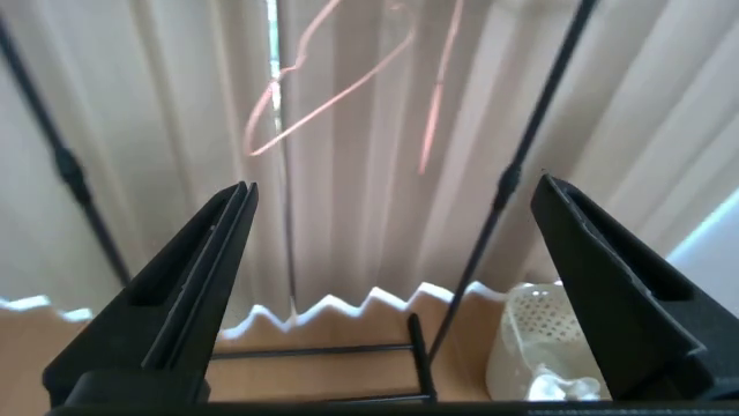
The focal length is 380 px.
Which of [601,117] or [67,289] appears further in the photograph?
[67,289]

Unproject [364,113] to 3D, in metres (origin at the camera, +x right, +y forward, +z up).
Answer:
(-0.005, 0.864, 0.212)

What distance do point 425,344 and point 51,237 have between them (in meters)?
1.168

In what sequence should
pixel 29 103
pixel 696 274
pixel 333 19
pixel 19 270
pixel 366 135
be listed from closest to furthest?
pixel 29 103 < pixel 333 19 < pixel 366 135 < pixel 19 270 < pixel 696 274

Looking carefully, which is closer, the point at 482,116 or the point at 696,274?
the point at 482,116

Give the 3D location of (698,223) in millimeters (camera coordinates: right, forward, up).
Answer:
(1157, 1318, -57)

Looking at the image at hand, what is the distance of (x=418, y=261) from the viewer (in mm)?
1282

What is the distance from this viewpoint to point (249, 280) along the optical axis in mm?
1239

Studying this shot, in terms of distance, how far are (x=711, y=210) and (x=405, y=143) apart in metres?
1.116

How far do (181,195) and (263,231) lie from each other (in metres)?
0.227

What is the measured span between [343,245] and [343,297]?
275mm

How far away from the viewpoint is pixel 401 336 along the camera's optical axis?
1.350 meters

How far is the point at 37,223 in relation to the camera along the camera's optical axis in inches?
38.50

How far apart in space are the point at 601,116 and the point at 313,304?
1056mm

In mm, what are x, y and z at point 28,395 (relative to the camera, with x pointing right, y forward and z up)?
(-976, 1093, -545)

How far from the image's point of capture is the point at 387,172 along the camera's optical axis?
3.356ft

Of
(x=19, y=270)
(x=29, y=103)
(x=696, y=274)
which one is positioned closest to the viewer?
(x=29, y=103)

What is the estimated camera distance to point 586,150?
1023mm

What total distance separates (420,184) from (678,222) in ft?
3.181

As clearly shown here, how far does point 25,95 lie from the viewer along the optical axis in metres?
0.491

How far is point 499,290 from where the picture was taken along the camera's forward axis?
1473 mm

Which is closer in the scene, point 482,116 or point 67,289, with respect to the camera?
point 482,116

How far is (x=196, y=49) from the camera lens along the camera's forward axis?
2.362 ft
